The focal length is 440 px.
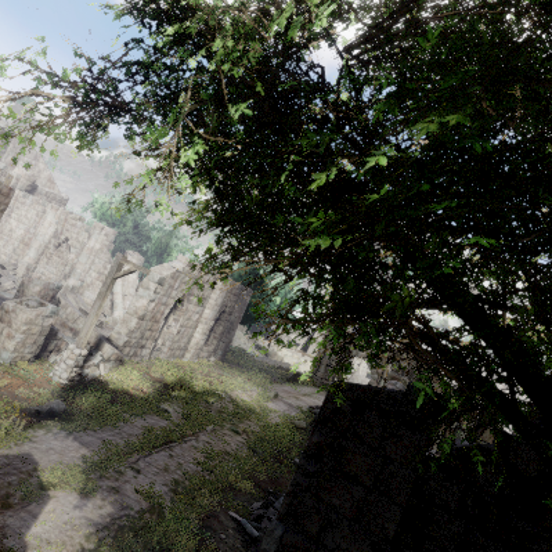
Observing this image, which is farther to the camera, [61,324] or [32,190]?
[32,190]

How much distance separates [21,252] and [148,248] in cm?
1004

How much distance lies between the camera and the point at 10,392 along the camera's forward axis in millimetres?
12409

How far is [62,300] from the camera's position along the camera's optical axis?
20995 mm

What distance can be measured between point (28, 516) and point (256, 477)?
8.28m

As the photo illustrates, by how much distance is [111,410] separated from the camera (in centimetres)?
1425

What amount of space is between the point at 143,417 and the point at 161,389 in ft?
15.3

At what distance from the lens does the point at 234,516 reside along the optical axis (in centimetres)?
1163

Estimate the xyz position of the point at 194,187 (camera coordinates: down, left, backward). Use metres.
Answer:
(-0.90, 0.84, -4.35)

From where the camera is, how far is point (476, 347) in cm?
447

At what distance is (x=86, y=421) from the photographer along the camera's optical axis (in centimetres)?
1257

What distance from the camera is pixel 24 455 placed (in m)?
9.52

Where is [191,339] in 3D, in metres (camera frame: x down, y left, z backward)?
(3.93, 5.45, -27.90)

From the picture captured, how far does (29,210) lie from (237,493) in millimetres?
29671

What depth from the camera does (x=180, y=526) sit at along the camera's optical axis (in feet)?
30.4

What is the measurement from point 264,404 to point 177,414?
9.15 metres

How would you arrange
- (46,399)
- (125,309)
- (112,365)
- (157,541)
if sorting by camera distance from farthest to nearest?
(125,309) > (112,365) > (46,399) > (157,541)

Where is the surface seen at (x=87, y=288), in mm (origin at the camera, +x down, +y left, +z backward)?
(877, 13620, -30718)

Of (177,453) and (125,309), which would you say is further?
(125,309)

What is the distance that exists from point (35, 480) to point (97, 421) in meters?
4.22

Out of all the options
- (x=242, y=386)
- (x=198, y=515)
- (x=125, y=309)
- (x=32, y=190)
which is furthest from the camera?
(x=32, y=190)

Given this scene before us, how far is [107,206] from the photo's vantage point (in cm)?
4696
